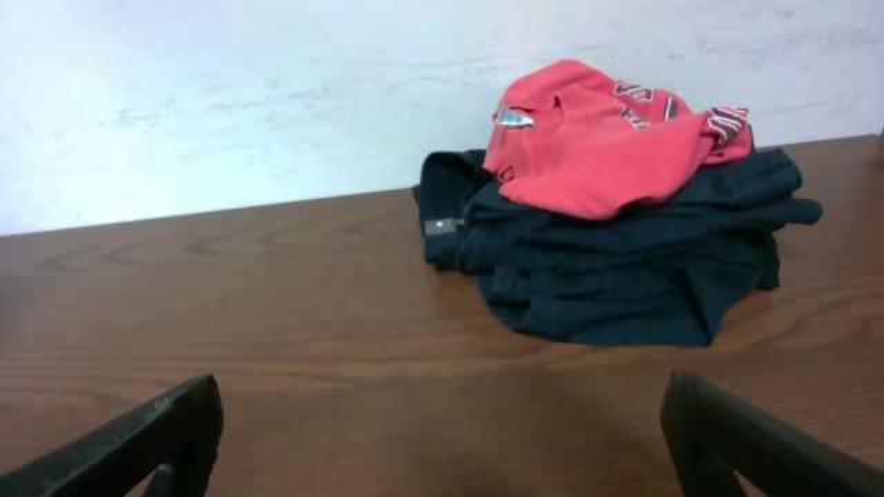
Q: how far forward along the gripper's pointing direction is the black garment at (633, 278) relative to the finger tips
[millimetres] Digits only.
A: 239
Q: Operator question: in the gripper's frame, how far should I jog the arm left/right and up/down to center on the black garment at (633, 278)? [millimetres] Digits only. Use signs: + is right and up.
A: [152, -98]
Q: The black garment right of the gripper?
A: Yep
